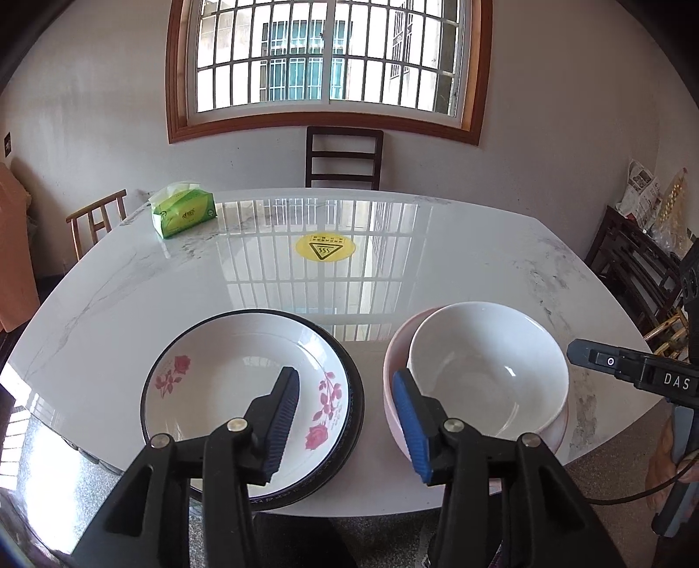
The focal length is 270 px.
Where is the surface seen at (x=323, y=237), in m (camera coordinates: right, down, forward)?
(-0.037, -0.114, 0.464)

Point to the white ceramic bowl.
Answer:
[489,372]

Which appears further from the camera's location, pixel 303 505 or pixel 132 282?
pixel 132 282

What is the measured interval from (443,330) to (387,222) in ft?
1.281

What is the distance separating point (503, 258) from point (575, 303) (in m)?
0.179

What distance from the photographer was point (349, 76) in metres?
1.007

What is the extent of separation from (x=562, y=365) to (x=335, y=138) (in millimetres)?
1224

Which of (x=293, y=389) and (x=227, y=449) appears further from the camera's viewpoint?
(x=293, y=389)

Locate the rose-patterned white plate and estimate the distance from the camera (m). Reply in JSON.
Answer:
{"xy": [245, 393], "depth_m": 0.217}

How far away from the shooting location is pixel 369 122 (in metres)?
1.008

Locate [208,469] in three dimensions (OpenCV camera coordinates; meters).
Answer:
(-0.035, 0.043, 0.053)

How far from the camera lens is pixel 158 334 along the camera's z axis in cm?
27.3

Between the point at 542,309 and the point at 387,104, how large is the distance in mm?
1206

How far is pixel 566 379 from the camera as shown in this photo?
12.0 cm

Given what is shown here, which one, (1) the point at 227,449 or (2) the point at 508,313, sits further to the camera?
(2) the point at 508,313

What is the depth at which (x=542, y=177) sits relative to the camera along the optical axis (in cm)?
117.2

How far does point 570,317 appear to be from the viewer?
0.338m

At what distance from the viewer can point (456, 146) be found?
43.01 inches

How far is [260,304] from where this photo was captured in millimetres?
324
